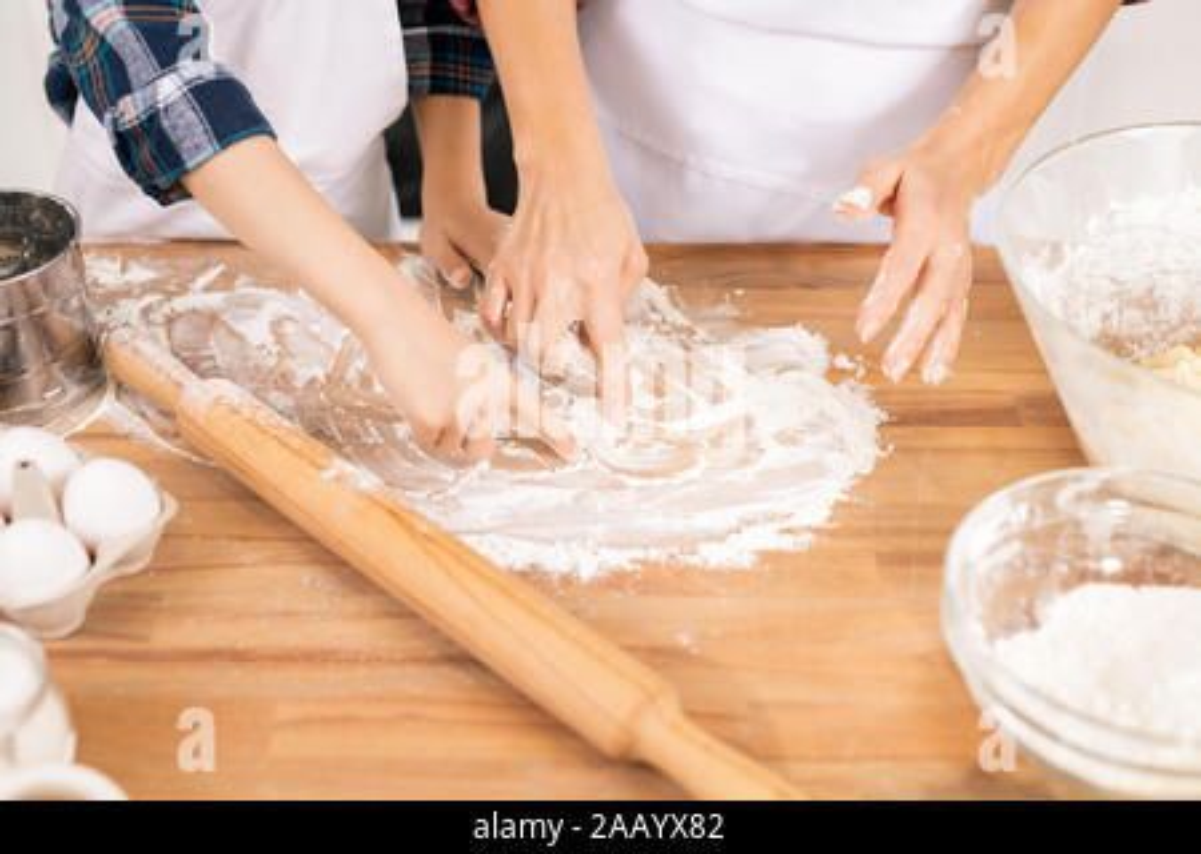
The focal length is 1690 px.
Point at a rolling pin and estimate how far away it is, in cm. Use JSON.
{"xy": [447, 583], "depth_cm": 78.7}
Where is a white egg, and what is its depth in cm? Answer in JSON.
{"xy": [108, 500], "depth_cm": 81.2}
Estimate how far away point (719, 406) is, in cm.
96.2
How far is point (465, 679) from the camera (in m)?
0.80
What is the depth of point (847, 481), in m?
0.90
